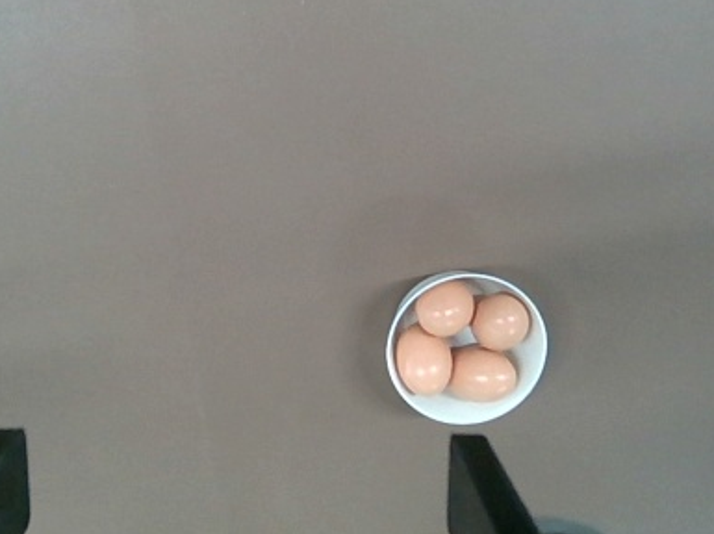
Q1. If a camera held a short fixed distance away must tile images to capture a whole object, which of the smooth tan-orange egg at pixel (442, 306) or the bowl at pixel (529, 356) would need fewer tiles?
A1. The smooth tan-orange egg

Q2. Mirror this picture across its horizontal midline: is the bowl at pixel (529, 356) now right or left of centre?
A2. Right

